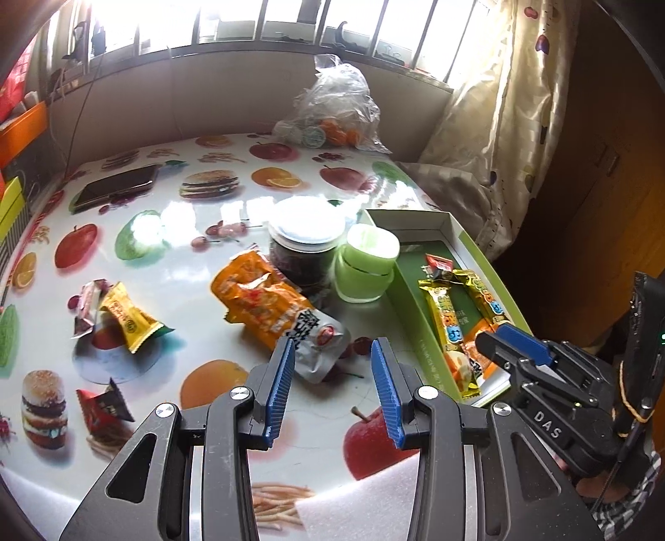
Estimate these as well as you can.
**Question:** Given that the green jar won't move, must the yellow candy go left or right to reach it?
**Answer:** right

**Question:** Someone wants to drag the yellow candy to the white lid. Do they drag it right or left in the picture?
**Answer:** right

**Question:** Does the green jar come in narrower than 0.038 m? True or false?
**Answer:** false

